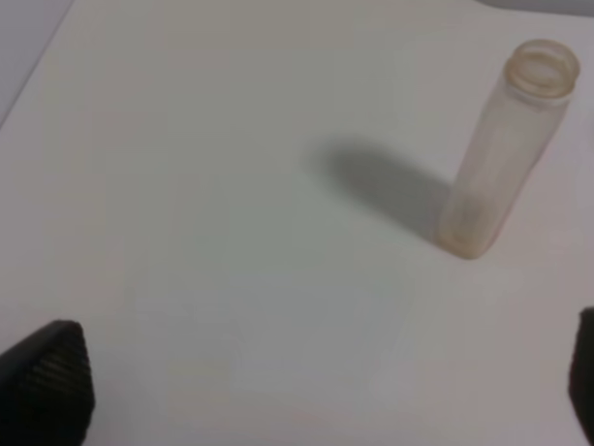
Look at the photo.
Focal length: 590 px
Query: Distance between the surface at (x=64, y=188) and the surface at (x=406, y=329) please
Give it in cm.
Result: Close to 24.5 centimetres.
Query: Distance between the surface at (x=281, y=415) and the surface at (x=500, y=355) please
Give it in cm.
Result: Close to 12.6 centimetres.
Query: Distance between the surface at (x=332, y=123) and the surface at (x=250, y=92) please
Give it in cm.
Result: Close to 7.4 centimetres.
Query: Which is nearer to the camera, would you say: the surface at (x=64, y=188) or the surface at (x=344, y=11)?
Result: The surface at (x=64, y=188) is closest.
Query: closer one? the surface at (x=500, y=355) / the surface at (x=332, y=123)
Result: The surface at (x=500, y=355) is in front.
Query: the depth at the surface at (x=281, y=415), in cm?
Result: About 30.4 centimetres from the camera.
